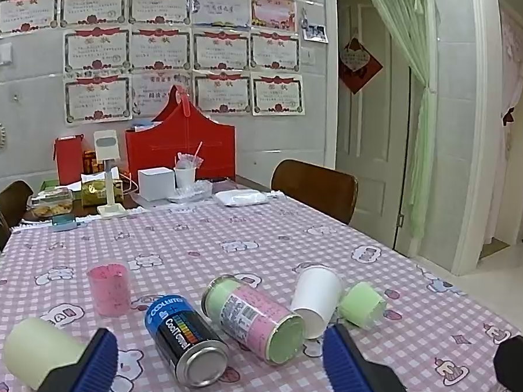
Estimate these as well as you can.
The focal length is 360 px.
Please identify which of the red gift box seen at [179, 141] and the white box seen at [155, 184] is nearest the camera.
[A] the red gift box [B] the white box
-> B
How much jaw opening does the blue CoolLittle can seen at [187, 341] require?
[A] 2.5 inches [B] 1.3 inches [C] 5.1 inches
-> A
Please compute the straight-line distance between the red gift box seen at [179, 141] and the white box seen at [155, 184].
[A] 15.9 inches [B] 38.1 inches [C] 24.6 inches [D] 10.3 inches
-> D
